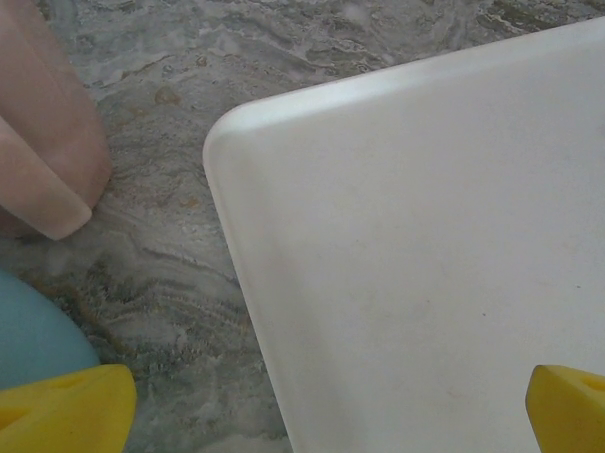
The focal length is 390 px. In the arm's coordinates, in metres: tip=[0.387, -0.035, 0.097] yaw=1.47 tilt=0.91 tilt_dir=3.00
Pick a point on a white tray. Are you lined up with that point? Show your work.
White tray: pixel (430, 217)
Where the gripper would land, going straight down: (320, 409)
Offset right in the image ≈ 0.056 m
Offset up in the image ≈ 0.091 m
Image right, in the arm's axes = (cos(yaw), sin(yaw)) = (cos(1.47), sin(1.47)) = (0.101, 0.995)
Image up, in the arm's axes = (-sin(yaw), cos(yaw)) = (-0.995, 0.101)
Move = offset right × image right + offset up × image up = 0.056 × (0.101, 0.995) + 0.091 × (-0.995, 0.101) = (-0.085, 0.065) m
Goal = tip + move = (0.387, -0.035) + (-0.085, 0.065) = (0.302, 0.030) m
Distance to move = √((-0.085)² + 0.065²) = 0.107 m
Lined up (within 0.02 m)? 0.107 ≥ 0.02, so no
